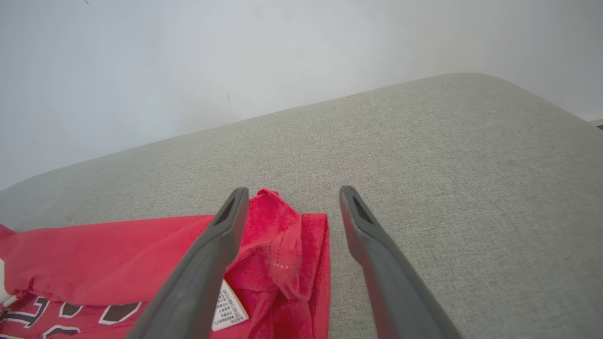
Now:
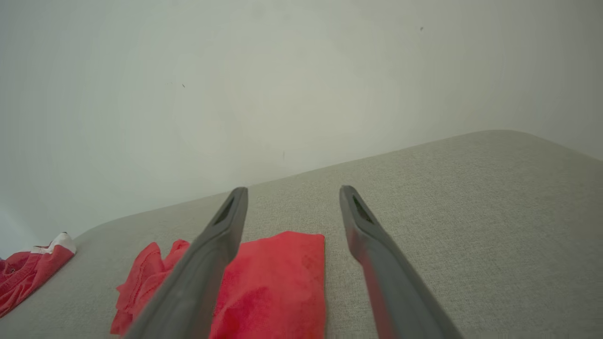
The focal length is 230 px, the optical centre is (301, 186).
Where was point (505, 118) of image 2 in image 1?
[482, 59]
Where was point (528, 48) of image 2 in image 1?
out of view
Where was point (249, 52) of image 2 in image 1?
out of view
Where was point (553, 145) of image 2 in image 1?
[529, 94]
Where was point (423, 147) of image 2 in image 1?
[383, 91]
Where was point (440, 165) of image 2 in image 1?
[395, 114]
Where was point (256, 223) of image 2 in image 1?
[167, 187]
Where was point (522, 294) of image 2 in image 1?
[456, 296]
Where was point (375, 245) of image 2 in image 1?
on the gripper
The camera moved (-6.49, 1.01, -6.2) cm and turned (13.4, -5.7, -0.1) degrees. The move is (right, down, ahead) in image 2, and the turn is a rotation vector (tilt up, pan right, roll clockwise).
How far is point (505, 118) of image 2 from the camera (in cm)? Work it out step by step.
In image 1: (482, 59)
Lens distortion: small
Without the rotation = (482, 59) rotated by (-13.4, 5.7, 0.1) degrees = (502, 115)
Disparity in x = 502 - 505 = -3 px, too small to triangulate
Estimated depth ~ 53.0 cm
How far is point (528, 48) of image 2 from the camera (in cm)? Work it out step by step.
In image 1: out of view, so can't triangulate
Estimated depth ~ 46.3 cm
